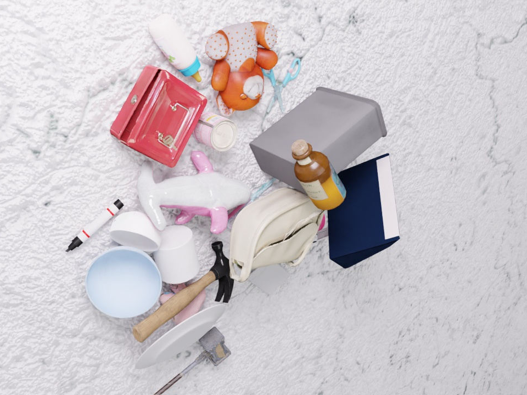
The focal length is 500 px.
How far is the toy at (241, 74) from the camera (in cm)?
99.9
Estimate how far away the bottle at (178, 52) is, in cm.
94.1
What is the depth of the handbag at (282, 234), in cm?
106.0
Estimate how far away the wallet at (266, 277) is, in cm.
128.8
